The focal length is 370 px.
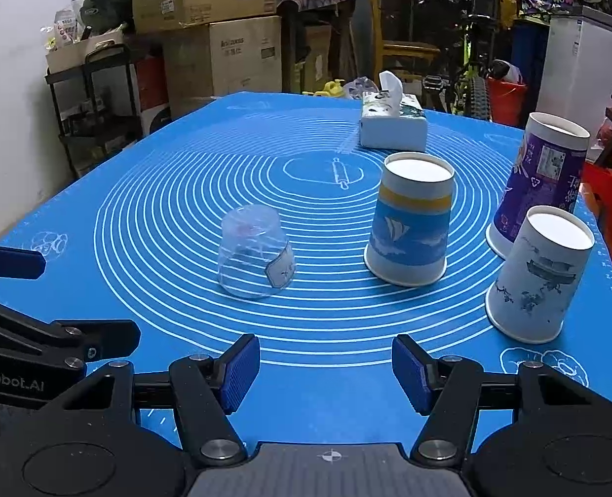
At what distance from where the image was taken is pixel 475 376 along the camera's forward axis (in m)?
0.08

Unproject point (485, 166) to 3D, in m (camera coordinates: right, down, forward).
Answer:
(0.245, -0.114, 0.454)

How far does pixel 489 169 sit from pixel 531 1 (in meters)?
1.88

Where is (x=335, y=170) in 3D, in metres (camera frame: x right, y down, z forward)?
(0.035, -0.095, 0.442)

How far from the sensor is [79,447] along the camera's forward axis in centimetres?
5.0

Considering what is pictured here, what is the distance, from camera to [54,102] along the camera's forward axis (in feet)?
3.57

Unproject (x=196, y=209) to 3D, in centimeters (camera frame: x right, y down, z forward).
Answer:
(-11.7, -4.2, 38.1)

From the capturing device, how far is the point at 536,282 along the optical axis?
202 millimetres

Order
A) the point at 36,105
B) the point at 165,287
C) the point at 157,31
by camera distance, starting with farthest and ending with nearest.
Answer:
1. the point at 36,105
2. the point at 157,31
3. the point at 165,287

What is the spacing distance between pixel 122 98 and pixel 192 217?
1.12 meters

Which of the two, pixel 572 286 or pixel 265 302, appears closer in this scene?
pixel 572 286

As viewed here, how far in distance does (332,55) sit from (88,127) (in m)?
1.32

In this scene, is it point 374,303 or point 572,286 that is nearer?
point 572,286

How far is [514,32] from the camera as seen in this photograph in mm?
1772

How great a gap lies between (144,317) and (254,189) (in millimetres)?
203

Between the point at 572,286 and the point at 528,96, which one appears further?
the point at 528,96

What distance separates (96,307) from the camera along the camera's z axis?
26.7 cm

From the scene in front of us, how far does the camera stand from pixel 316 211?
0.37m

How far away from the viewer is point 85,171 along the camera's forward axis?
1.27 meters

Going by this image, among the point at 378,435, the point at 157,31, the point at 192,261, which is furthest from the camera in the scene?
the point at 157,31

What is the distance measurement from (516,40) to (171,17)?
2035 mm

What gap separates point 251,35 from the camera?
3.769ft

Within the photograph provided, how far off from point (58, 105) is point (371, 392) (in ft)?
4.94
